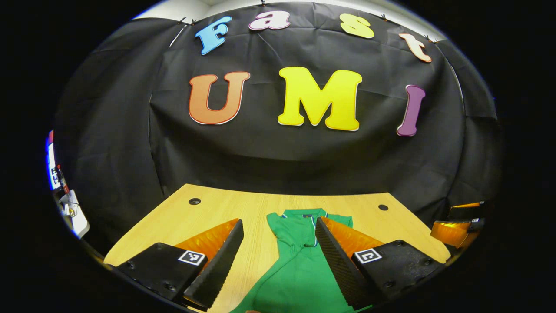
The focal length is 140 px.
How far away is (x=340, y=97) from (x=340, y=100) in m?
0.014

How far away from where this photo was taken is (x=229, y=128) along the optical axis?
20.41 inches

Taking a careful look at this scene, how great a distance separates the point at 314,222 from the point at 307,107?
456mm

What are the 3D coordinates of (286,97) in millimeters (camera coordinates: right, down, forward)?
(32, -258, 473)

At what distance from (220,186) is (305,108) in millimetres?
548

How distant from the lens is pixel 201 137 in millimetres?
531

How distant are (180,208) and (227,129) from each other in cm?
40.6

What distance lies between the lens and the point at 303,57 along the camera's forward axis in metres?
0.405

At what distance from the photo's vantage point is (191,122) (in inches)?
20.05

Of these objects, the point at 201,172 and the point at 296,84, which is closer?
the point at 296,84

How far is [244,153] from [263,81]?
0.340 meters

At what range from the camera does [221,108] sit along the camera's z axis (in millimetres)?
498

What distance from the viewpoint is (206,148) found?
1.823 feet

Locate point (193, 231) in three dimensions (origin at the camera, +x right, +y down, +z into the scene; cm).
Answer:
(-26.4, 25.9, 32.5)

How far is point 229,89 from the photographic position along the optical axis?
18.63 inches

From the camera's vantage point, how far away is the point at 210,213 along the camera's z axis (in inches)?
16.59

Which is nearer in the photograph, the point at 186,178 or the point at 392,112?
the point at 392,112

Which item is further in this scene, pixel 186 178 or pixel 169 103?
pixel 186 178

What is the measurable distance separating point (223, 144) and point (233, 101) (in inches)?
8.10

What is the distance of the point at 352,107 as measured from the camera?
0.453 m

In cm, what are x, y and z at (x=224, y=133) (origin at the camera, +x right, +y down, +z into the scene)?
(-21.3, -11.6, 52.4)
